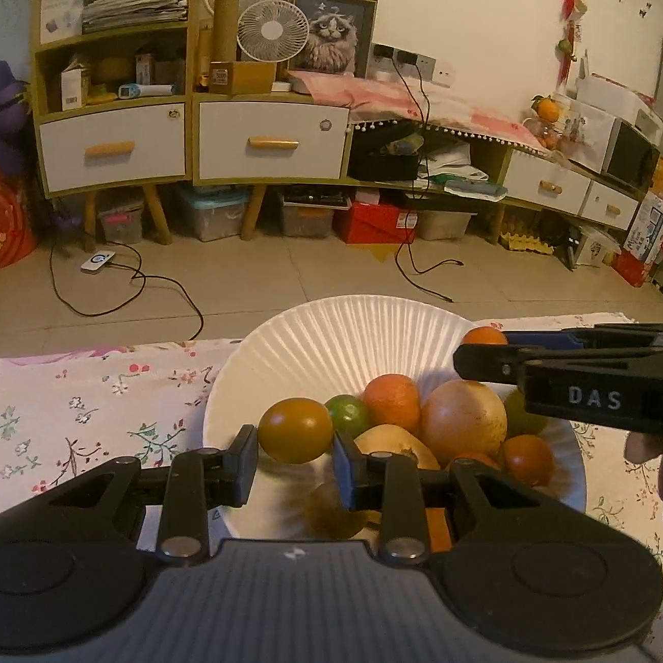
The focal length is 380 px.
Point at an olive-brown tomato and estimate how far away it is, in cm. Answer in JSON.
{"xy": [296, 430], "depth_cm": 14.5}
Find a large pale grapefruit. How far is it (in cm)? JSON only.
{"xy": [464, 424], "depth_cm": 17.9}
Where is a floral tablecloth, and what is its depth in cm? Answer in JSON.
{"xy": [51, 408], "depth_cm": 20.3}
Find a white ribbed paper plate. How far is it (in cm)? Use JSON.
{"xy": [347, 337], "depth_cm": 23.7}
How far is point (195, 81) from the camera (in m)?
0.711
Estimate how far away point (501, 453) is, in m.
0.170
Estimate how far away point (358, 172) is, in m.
0.908
